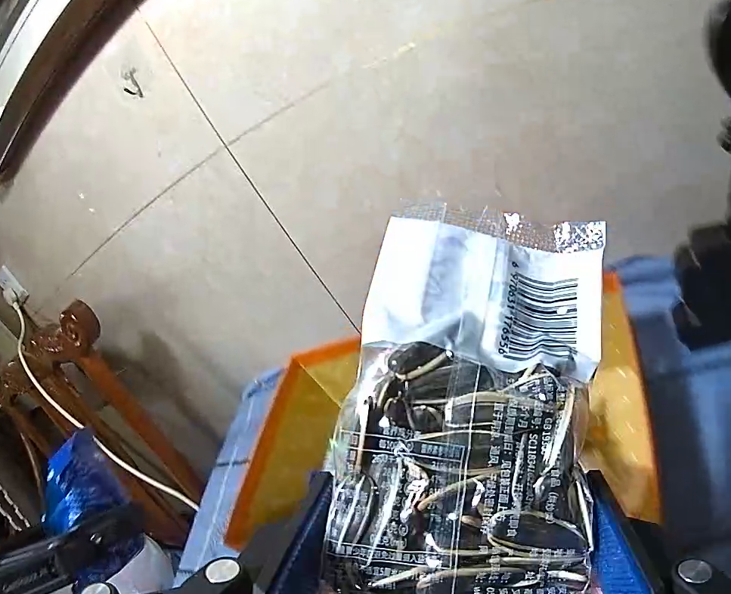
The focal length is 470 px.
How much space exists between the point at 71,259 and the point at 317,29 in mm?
553

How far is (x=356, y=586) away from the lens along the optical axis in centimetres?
8.5

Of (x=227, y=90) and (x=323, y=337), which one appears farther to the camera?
(x=323, y=337)

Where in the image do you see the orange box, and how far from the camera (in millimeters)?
(292, 442), 451 millimeters

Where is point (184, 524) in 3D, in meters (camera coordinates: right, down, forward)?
(-0.375, 0.422, 0.787)

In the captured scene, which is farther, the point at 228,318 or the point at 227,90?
the point at 228,318

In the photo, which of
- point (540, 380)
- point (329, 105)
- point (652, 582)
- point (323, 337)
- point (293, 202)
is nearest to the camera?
point (652, 582)

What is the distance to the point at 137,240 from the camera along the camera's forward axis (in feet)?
1.942

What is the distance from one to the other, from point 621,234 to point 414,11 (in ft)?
0.942

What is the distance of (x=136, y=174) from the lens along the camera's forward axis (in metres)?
0.515

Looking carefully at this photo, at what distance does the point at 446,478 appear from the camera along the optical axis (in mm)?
93

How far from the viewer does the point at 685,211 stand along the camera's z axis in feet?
1.200

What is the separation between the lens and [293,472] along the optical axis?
1.435ft

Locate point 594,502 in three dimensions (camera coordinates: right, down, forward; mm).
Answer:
(49, 45, 86)

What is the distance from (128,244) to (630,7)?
2.112 ft

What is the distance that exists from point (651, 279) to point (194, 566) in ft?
2.102

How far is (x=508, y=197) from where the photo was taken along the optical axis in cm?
42.2

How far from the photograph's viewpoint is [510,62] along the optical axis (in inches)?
13.33
